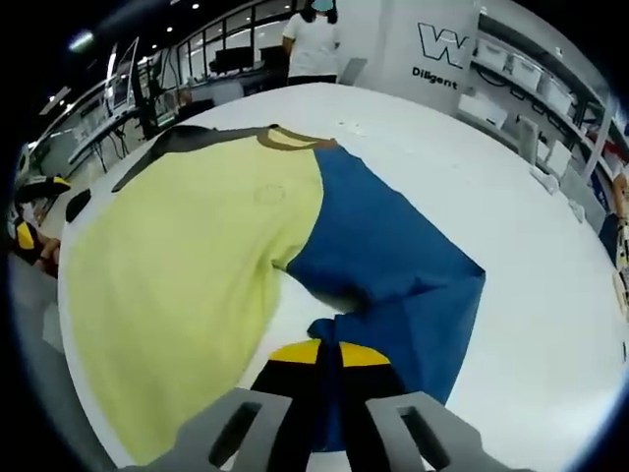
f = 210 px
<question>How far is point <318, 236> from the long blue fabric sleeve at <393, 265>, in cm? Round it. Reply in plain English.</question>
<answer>The distance separating point <318, 236> and the long blue fabric sleeve at <393, 265> is roughly 6 centimetres.</answer>
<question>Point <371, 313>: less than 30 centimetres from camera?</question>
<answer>Yes</answer>
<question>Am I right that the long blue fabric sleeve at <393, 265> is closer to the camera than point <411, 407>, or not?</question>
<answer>No</answer>
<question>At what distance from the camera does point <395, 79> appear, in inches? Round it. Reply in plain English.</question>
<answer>The camera sees point <395, 79> at a depth of 67 inches.</answer>
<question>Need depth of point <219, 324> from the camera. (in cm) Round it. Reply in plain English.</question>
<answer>The z-distance from the camera to point <219, 324> is 12 centimetres.</answer>
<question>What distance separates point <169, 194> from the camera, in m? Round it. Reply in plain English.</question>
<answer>The camera is separated from point <169, 194> by 0.21 metres.</answer>
